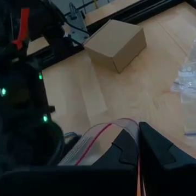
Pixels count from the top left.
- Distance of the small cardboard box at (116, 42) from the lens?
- 39.0 cm.
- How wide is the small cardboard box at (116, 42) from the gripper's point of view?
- 13.1 cm.
